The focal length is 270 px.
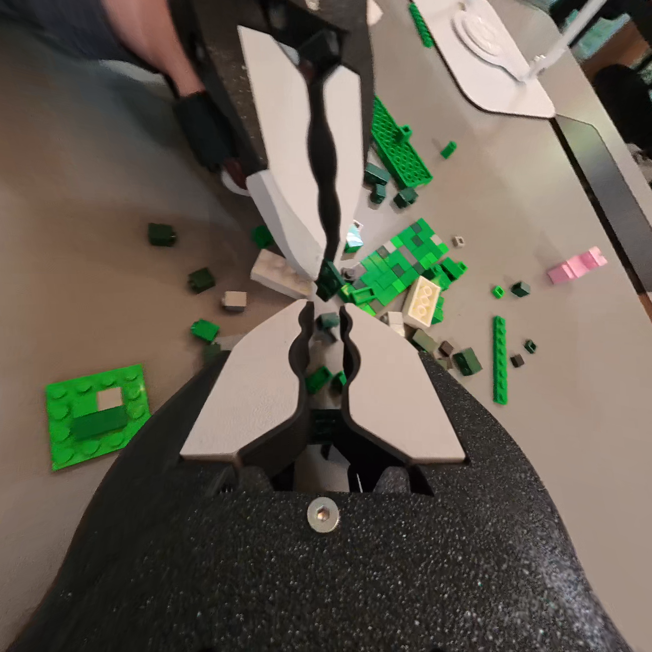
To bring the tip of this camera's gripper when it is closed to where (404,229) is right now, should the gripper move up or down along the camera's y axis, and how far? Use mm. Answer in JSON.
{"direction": "up", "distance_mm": 59}

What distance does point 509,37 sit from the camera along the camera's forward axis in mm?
373

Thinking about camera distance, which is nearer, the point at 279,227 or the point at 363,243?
the point at 279,227

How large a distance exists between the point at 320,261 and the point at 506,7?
60.3 centimetres

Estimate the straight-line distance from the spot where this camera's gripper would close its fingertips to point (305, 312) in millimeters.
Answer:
29

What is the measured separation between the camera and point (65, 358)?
0.114 meters

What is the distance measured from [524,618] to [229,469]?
5.5 centimetres

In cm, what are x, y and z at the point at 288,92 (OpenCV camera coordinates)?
(-1.4, -8.8, 10.3)

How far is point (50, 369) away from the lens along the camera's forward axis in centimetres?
11.1

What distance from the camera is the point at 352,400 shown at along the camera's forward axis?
7.6 centimetres

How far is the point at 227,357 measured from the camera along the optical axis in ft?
0.298

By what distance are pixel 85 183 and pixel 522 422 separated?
292 mm

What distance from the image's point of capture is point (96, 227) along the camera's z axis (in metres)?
0.133

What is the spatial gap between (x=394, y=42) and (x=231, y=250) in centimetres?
30.4

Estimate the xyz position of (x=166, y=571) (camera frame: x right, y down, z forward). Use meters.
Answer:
(-0.025, 0.038, 0.043)

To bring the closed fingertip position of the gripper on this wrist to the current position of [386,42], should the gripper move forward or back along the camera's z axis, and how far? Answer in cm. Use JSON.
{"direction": "forward", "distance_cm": 13.1}

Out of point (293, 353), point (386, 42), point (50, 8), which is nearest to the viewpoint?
point (293, 353)

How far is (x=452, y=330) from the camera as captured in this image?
0.621ft

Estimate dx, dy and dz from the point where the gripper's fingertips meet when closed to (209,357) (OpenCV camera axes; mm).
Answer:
(-53, 24, -18)

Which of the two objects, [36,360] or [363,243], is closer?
[36,360]

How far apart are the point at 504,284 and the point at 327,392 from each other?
17.7 cm

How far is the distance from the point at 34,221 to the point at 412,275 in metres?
0.201

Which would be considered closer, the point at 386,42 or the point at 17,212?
the point at 17,212

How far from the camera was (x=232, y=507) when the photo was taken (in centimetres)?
5.0

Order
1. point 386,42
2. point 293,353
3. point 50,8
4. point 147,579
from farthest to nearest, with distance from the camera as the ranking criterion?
point 386,42 → point 50,8 → point 293,353 → point 147,579

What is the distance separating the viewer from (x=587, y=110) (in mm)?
403

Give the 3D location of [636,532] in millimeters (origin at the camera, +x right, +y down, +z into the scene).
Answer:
(214, 142, 188)
